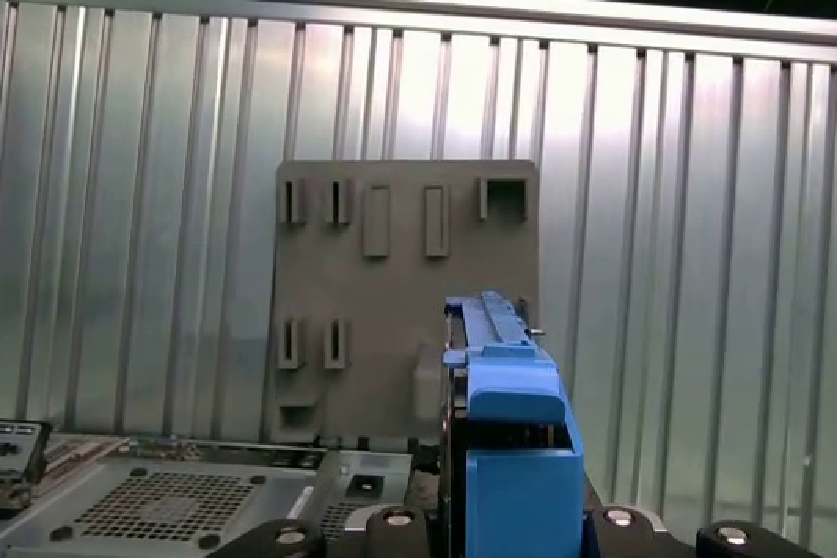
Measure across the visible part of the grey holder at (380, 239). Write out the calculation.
True span ~ 21.7 cm
Edge pixels: (403, 162), (403, 437)
Apparent span = 437 - 162 = 275 px
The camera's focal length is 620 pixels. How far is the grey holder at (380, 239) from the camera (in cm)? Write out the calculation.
Distance from the camera = focal length * true span / apparent span = 620 * 21.7 / 275 = 48.9 cm
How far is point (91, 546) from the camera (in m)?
0.329
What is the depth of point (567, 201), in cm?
49.9
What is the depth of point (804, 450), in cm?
49.3
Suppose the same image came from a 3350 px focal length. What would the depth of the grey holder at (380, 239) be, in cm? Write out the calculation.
Distance from the camera = focal length * true span / apparent span = 3350 * 21.7 / 275 = 264.3 cm
